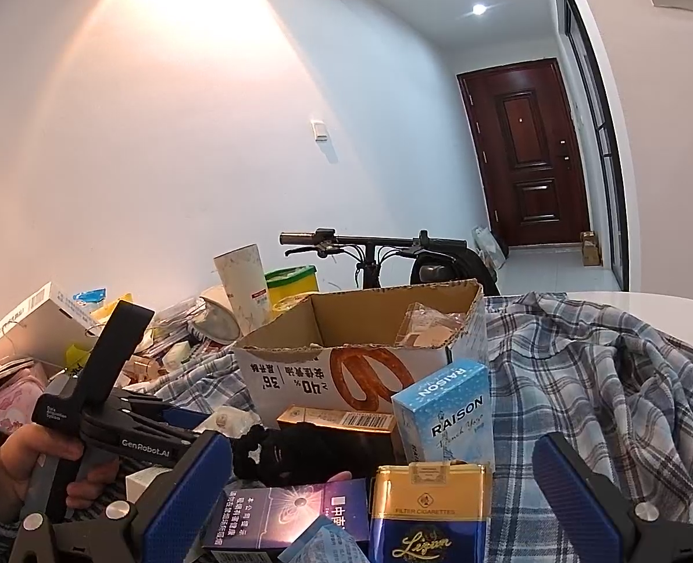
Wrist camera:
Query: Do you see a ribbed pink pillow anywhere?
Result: no
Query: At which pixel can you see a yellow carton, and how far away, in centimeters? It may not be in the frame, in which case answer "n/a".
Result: x=427, y=547, 12.1 cm
